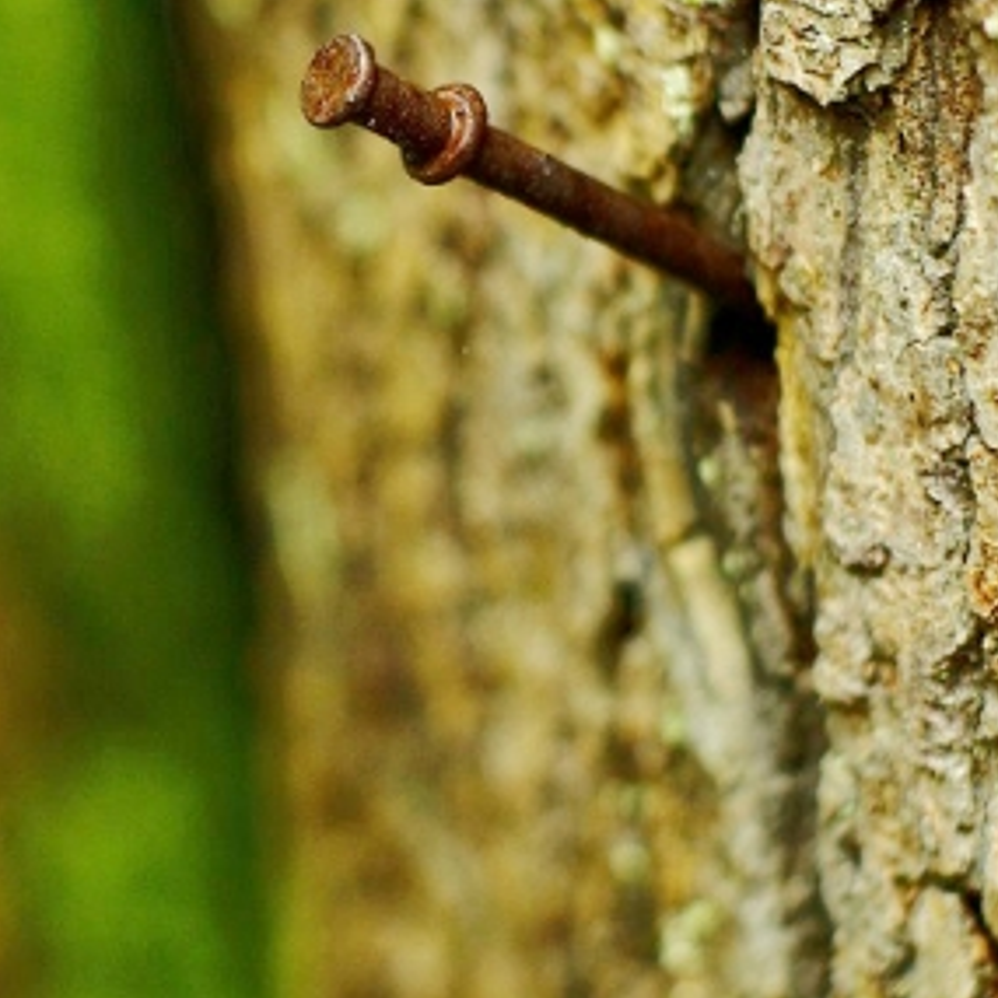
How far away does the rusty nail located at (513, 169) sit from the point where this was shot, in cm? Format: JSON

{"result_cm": 20.7}

